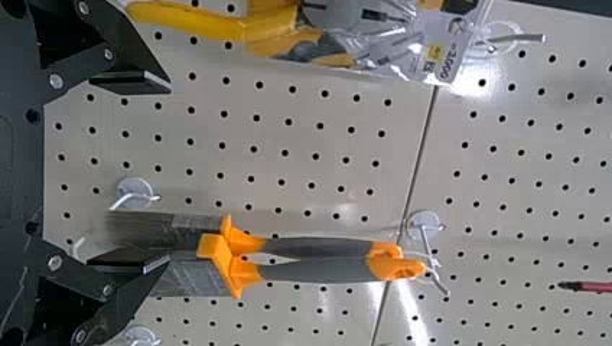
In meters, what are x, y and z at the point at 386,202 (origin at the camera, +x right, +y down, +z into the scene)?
(0.080, 0.031, 0.312)

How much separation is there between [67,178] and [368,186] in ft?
0.943

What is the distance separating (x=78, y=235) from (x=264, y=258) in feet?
0.615

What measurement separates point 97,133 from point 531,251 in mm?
454

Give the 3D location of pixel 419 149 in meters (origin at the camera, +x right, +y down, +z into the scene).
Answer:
(0.108, -0.022, 0.298)

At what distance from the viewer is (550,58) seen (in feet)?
0.926

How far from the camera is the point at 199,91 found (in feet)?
0.901

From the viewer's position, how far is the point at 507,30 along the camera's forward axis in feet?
0.875

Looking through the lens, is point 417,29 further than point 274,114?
No

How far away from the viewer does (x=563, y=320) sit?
0.364m

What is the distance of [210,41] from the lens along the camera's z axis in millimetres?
263

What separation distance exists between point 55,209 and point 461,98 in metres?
0.400

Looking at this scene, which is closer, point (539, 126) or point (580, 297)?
point (539, 126)

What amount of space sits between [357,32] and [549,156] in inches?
9.95

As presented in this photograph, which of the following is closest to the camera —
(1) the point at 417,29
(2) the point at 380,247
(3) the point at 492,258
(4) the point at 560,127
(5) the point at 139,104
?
(1) the point at 417,29

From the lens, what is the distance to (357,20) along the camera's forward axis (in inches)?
6.89

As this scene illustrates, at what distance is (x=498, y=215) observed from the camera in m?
0.322

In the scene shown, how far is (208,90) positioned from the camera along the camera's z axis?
275 mm

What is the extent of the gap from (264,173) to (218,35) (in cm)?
14.4

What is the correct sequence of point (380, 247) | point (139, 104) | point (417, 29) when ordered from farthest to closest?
point (139, 104), point (380, 247), point (417, 29)

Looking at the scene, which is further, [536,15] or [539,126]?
[539,126]

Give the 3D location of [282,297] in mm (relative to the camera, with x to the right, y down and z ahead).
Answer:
(-26, 137, 339)

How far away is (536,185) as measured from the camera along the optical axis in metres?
0.314
